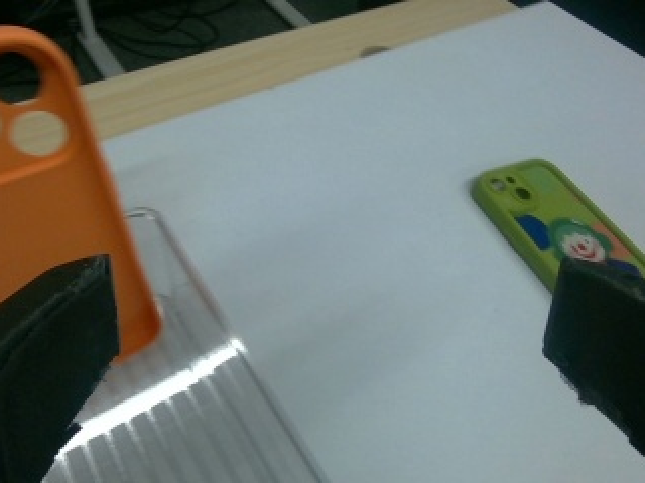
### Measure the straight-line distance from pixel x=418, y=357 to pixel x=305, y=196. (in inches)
Somewhere around 4.9 inches.

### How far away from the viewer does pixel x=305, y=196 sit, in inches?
About 11.7 inches.

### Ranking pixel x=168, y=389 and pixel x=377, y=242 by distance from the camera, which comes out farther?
Looks like pixel x=377, y=242.

